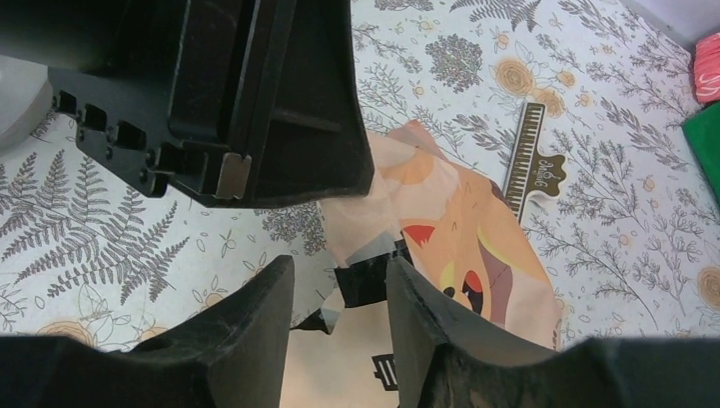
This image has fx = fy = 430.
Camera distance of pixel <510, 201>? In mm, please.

364mm

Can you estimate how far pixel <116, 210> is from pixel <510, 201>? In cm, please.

30.4cm

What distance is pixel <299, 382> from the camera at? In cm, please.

18.7cm

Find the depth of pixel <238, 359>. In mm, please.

72mm

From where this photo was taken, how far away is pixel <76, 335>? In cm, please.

26.5cm

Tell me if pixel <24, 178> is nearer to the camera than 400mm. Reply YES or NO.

YES

